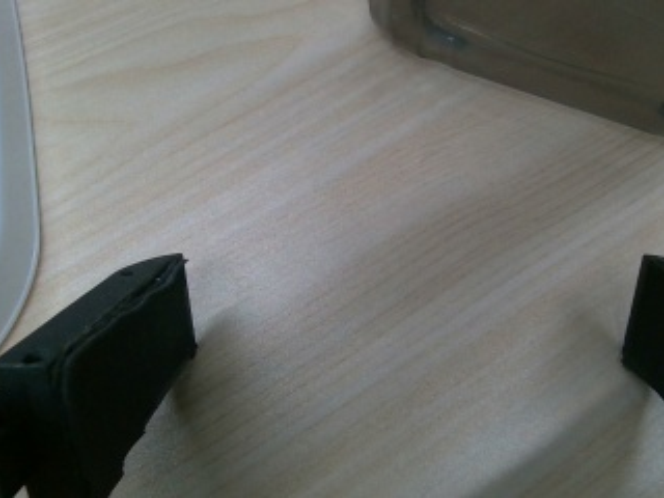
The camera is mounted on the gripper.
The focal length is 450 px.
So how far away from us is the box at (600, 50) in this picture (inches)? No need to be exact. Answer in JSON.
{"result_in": 5}
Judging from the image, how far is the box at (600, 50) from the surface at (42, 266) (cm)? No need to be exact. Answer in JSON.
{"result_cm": 17}
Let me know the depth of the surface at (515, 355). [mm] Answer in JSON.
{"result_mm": 95}
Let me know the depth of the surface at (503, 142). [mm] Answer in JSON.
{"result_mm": 120}
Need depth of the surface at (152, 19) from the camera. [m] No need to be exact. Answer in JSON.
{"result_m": 0.15}
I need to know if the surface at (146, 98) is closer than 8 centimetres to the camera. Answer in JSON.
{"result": false}
